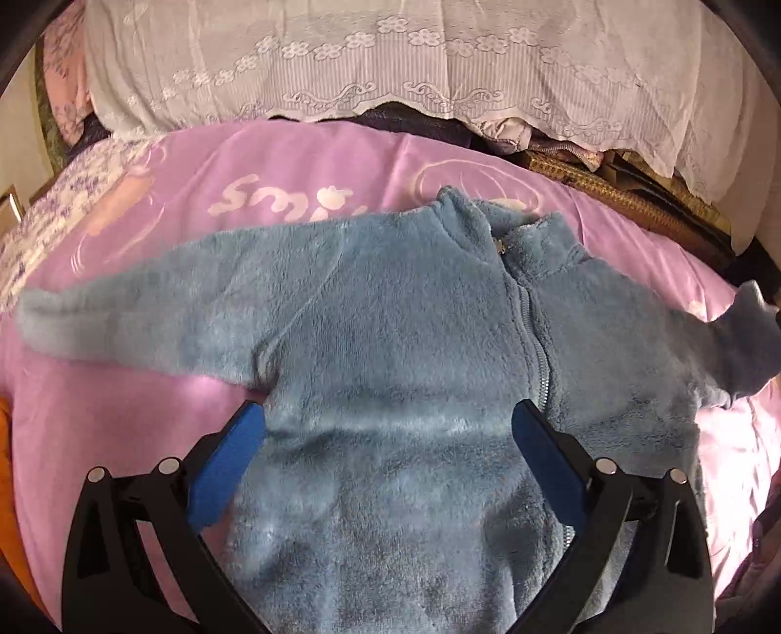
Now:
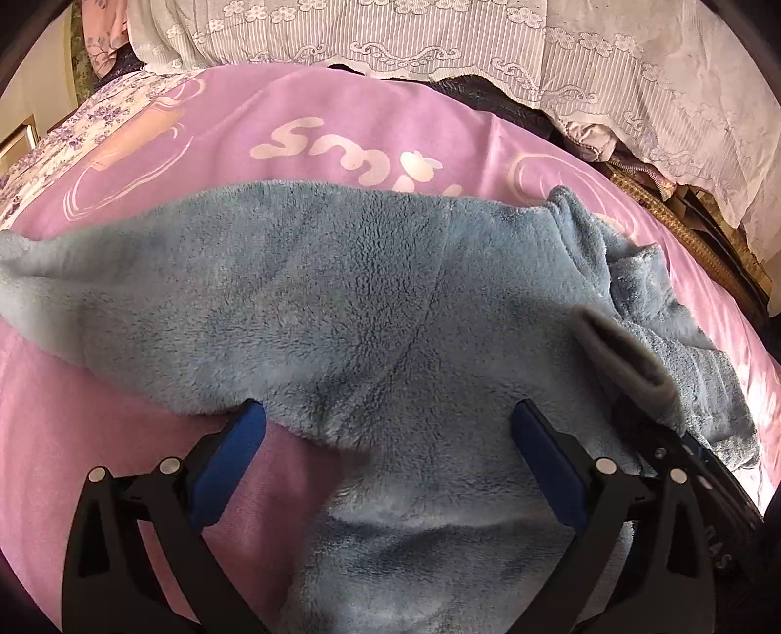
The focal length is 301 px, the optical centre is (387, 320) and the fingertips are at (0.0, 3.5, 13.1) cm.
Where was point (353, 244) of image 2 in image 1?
[271, 263]
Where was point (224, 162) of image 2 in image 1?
[190, 220]
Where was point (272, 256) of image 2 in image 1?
[222, 278]
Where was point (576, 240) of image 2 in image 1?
[459, 225]
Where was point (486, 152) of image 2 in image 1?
[391, 171]
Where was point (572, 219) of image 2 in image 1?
[455, 209]
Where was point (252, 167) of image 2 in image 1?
[209, 222]
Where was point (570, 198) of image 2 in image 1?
[452, 193]
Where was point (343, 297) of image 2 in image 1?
[264, 294]
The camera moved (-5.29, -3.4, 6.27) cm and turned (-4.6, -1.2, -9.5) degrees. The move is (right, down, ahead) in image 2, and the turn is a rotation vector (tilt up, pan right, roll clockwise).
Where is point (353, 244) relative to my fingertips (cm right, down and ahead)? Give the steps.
In image 1: (271, 263)
Lens distortion: too large to triangulate
Depth by eye ≈ 13.5 cm
Right of the camera = (x - centre x) × depth / focal length = (353 - 387) × 13.5 / 301 = -1.5 cm
Down from the camera = (y - centre y) × depth / focal length = (244 - 320) × 13.5 / 301 = -3.4 cm
From the fingertips = (right, down, depth) - fingertips = (-1.5, -3.4, 13.5) - (0.0, 3.5, 13.1) = (-1.5, -6.9, 0.4) cm
Is that point where the fingertips would close? no
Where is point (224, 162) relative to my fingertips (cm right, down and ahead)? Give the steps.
In image 1: (190, 220)
Lens distortion: too large to triangulate
Depth by eye ≈ 17.7 cm
Right of the camera ≈ -12.1 cm
Down from the camera ≈ -11.8 cm
From the fingertips = (right, down, depth) - fingertips = (-12.1, -11.8, 17.7) - (0.0, 3.5, 13.1) = (-12.1, -15.3, 4.6) cm
Is that point where the fingertips would close? no
